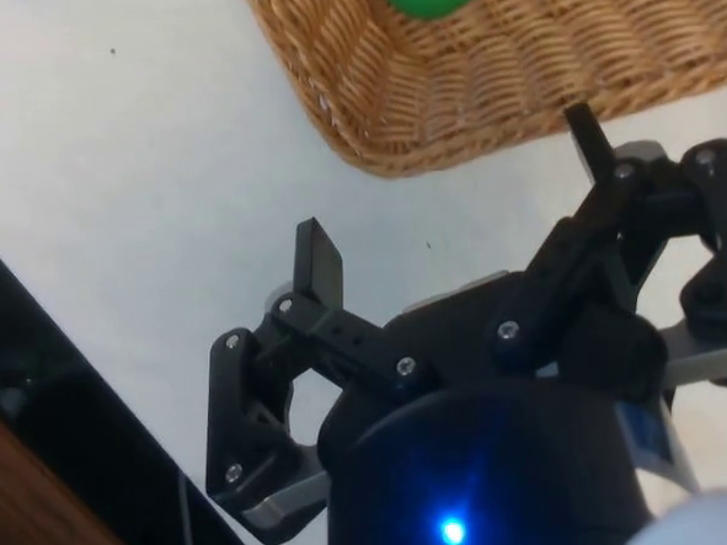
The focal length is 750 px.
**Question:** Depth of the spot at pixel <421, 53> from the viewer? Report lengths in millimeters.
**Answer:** The spot at pixel <421, 53> sits about 357 mm away.

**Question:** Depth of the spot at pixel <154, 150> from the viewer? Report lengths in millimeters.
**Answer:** The spot at pixel <154, 150> sits about 436 mm away.

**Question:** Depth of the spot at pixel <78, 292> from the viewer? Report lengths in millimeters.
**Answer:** The spot at pixel <78, 292> sits about 529 mm away.

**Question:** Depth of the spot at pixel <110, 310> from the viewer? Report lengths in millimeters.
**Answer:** The spot at pixel <110, 310> sits about 537 mm away.

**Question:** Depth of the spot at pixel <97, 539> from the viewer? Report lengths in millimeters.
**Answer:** The spot at pixel <97, 539> sits about 858 mm away.

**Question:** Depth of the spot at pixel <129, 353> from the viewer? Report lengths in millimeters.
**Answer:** The spot at pixel <129, 353> sits about 567 mm away.

